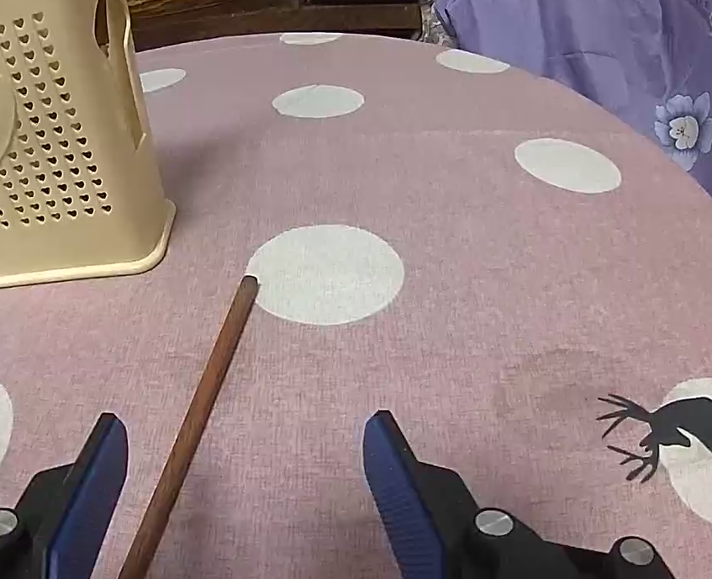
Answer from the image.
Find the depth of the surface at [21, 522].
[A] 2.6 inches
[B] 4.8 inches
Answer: A
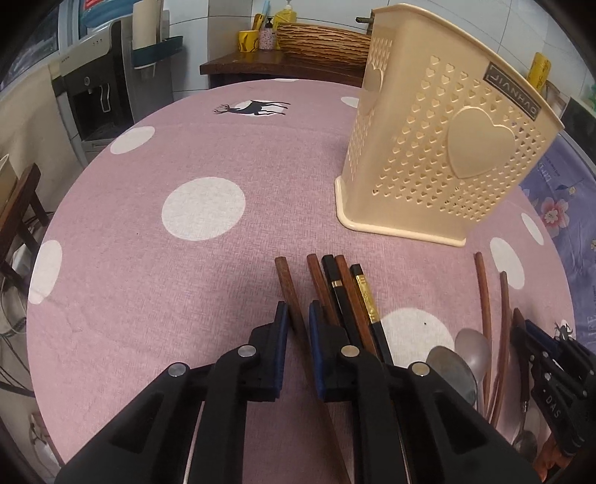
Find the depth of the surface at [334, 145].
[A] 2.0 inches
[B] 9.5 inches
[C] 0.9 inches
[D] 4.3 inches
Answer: B
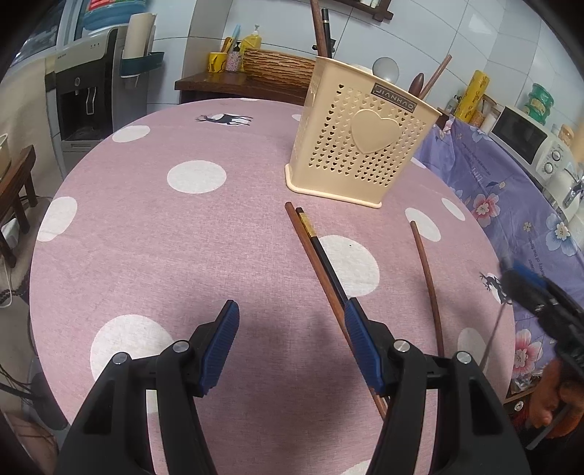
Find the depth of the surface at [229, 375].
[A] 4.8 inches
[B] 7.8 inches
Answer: A
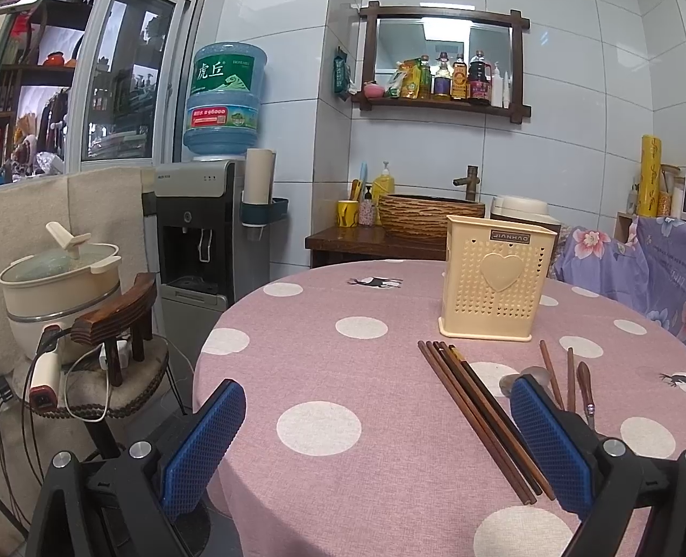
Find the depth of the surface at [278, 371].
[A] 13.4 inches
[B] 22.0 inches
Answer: A
